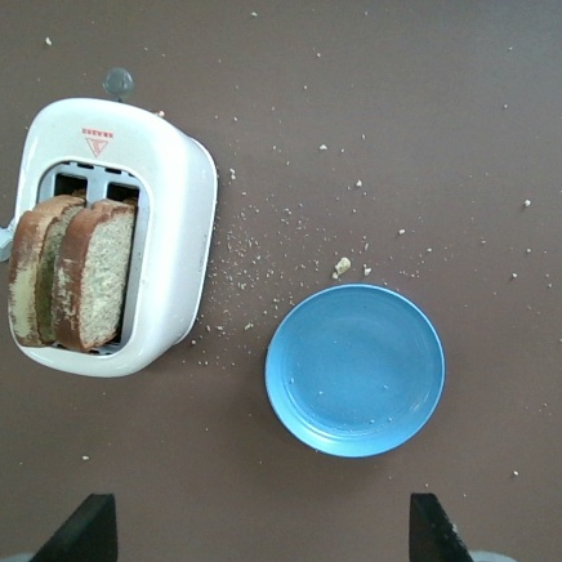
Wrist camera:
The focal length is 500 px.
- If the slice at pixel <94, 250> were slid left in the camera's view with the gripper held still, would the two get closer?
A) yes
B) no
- B
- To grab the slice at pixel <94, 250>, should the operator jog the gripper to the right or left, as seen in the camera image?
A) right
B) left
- B
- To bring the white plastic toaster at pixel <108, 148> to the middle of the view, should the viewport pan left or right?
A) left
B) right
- A
